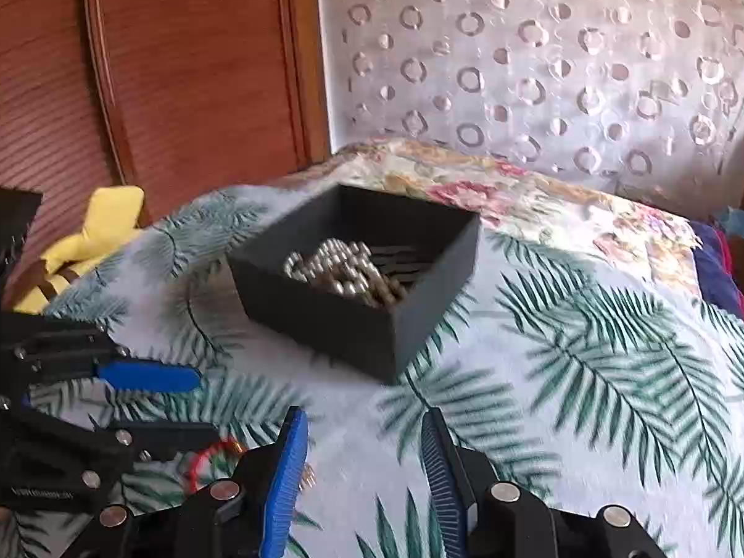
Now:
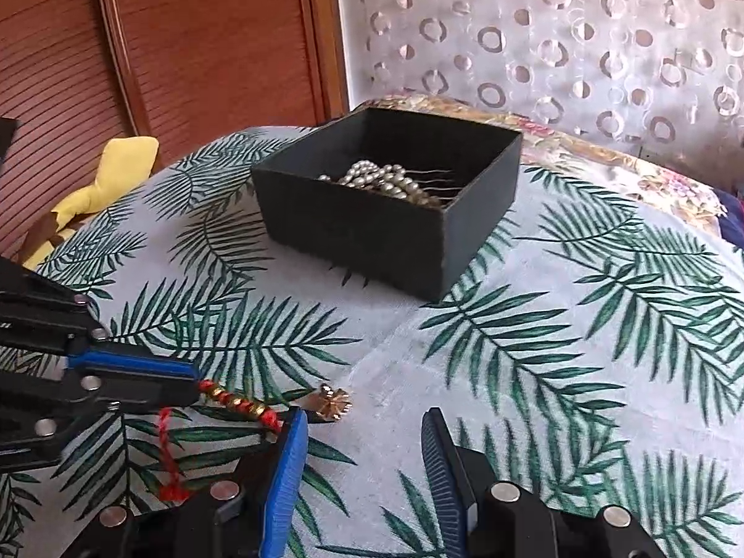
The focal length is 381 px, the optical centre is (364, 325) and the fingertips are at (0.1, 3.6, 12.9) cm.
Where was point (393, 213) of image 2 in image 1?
[351, 312]
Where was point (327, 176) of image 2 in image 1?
[299, 255]
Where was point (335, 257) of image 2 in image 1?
[303, 340]
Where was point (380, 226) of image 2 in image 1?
[341, 321]
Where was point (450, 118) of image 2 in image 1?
[415, 197]
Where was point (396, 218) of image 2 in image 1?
[354, 316]
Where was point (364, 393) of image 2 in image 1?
[328, 467]
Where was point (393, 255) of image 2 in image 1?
[353, 342]
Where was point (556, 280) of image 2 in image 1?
[507, 356]
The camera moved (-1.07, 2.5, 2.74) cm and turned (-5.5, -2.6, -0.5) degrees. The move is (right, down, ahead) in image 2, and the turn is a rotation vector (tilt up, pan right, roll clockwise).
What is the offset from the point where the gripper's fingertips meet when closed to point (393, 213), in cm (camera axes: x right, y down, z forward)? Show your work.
Match in image 1: (351, 312)
Lens distortion: small
With the camera's turn undone = (351, 312) rotated by (5.5, 2.6, 0.5) degrees = (369, 275)
Disparity in y = 275 - 213 = 62 px
Pixels from centre = 275 - 325 = -50 px
Depth = (focal length * move down - pixels from centre * move ahead) / disparity = (381 * 2.5 - (-50) * 2.74) / 62 = (952.5 - (-137)) / 62 = 1089.5 / 62 = 17.6 cm
Right of the camera = (x - centre x) * depth / focal length = (393 - 364) * 17.6 / 381 = 1.3 cm
Down from the camera = (y - centre y) * depth / focal length = (213 - 325) * 17.6 / 381 = -5.2 cm
From the fingertips = (right, down, depth) - fingertips = (1.3, -5.2, 17.6) - (0.1, 3.6, 12.9) = (1.2, -8.8, 4.7) cm
Between the fingers? no
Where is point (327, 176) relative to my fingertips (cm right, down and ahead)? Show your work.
Match in image 1: (299, 255)
Lens distortion: too large to triangulate
Estimated depth ≈ 26.5 cm
Right of the camera ≈ -2.8 cm
Down from the camera ≈ -10.9 cm
From the fingertips = (right, down, depth) - fingertips = (-2.8, -10.9, 26.5) - (0.1, 3.6, 12.9) = (-2.9, -14.5, 13.6) cm
Between the fingers? no
